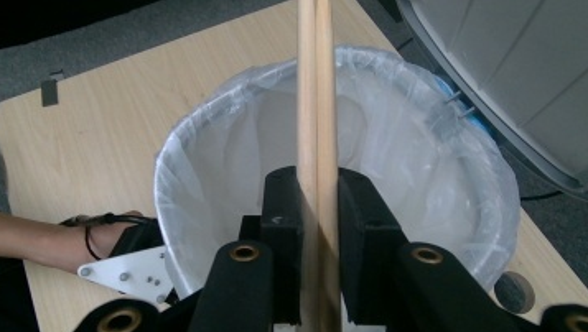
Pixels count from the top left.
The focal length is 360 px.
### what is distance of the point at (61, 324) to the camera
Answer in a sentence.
Seen from the camera, the point at (61, 324) lies at a depth of 39 cm.

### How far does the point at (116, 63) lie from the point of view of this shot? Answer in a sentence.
The point at (116, 63) sits 54 cm from the camera.

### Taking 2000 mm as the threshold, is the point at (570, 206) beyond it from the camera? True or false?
False.

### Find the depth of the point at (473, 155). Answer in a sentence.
The z-distance from the camera to the point at (473, 155) is 24 cm.

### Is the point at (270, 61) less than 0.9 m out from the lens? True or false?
True.

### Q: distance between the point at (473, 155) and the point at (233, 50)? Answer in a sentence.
As the crow flies, the point at (473, 155) to the point at (233, 50) is 43 cm.

